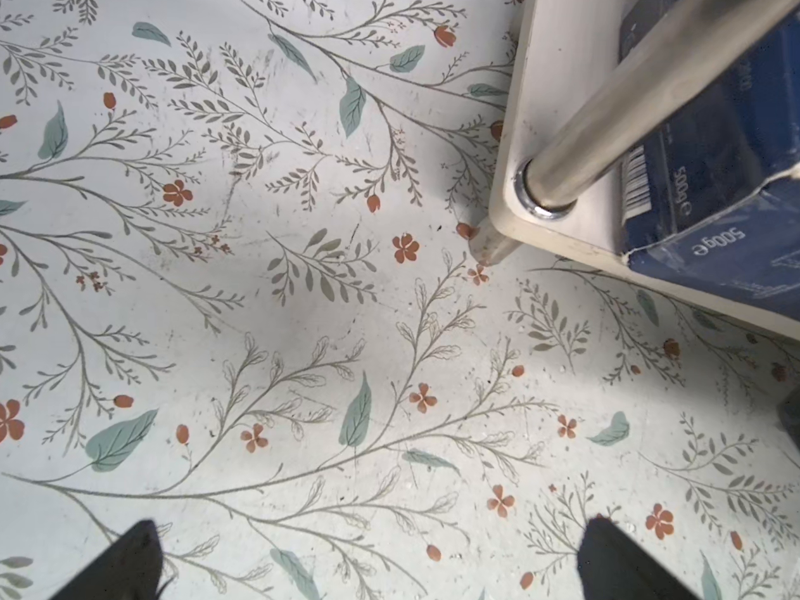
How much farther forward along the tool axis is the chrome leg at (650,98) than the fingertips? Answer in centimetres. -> 7.7 centimetres
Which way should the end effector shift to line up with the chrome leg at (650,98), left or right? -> right
